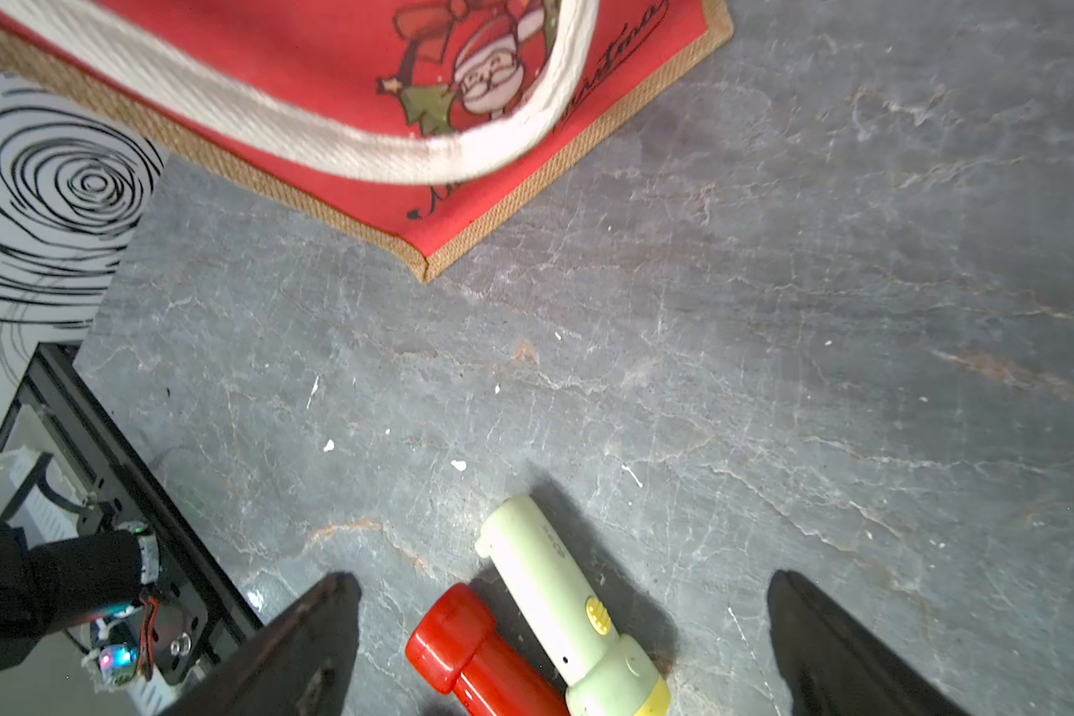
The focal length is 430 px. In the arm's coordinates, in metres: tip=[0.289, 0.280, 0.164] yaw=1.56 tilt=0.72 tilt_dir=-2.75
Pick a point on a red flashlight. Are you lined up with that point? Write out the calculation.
Red flashlight: pixel (457, 650)
Going straight down, the gripper lands at: (657, 503)
Offset right in the picture ≈ -0.102 m
Offset up in the picture ≈ -0.071 m
Picture right, in the arm's axes = (cos(yaw), sin(yaw)) = (cos(1.56), sin(1.56)) = (0.011, 1.000)
Picture up, in the arm's axes = (-sin(yaw), cos(yaw)) = (-1.000, 0.011)
Move = offset right × picture right + offset up × picture up = -0.102 × (0.011, 1.000) + (-0.071) × (-1.000, 0.011) = (0.070, -0.103) m
Target = tip + move = (0.289, 0.280) + (0.070, -0.103) = (0.359, 0.177) m
Distance to move = √(0.070² + (-0.103)²) = 0.125 m
Lined up (within 0.02 m)? 0.125 ≥ 0.02, so no
